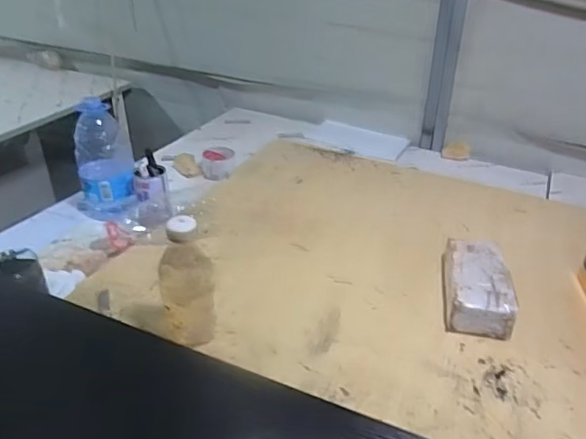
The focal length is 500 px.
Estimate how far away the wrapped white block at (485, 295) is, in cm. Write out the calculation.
Opposite edges: (480, 240), (480, 336)
Physical size ≈ 17.1 cm
Apparent size = 336 - 240 = 96 px
Distance from the camera = focal length × physical size / apparent size = 500 × 17.1 / 96 = 89.1 cm
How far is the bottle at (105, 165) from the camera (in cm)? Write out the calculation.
Opposite edges: (99, 97), (108, 220)
Physical size ≈ 25.0 cm
Apparent size = √((108 - 99)² + (220 - 97)²) = 123 px
Distance from the camera = focal length × physical size / apparent size = 500 × 25.0 / 123 = 101.6 cm
